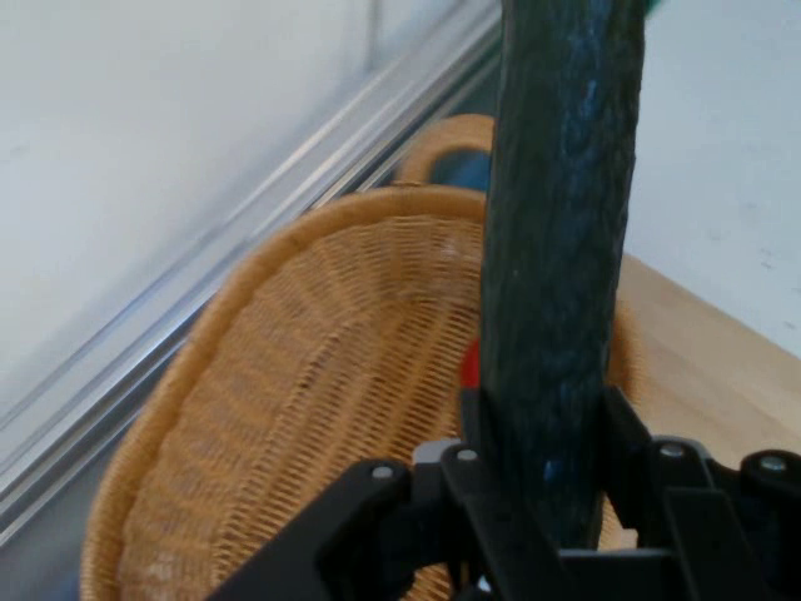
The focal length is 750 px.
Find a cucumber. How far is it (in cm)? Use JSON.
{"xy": [571, 71], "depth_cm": 14.2}
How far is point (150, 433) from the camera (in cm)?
46.3
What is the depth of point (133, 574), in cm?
43.4
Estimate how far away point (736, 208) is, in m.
0.566
